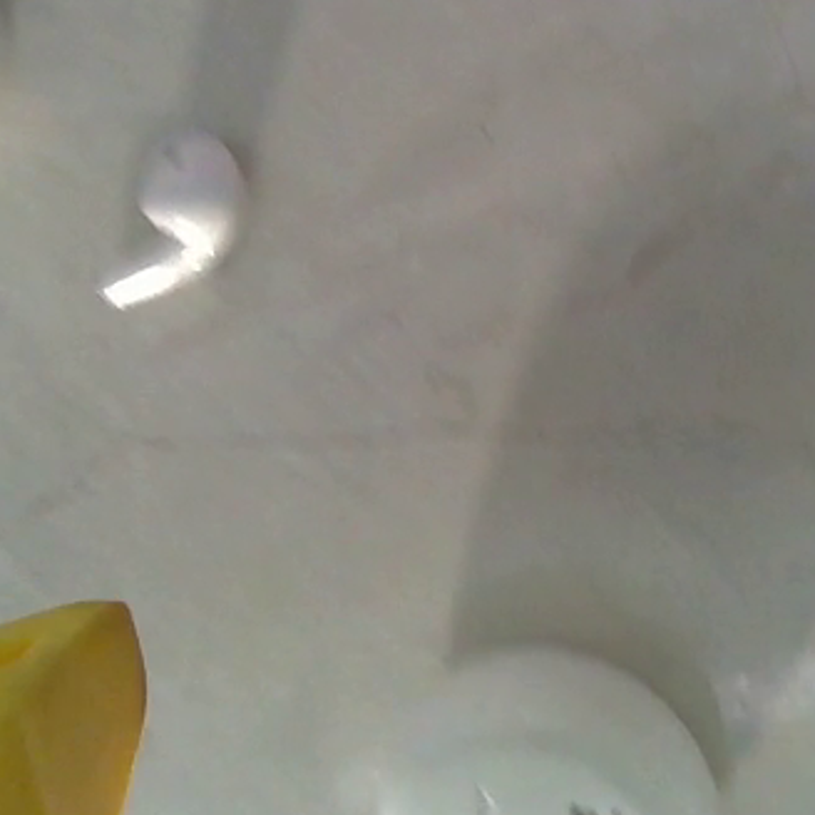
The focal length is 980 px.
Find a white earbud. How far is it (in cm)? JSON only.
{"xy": [182, 204], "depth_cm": 14.8}
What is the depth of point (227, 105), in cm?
15.5
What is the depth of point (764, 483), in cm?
14.0
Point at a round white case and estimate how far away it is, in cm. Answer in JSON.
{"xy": [550, 803], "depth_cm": 13.3}
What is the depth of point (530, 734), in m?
0.136
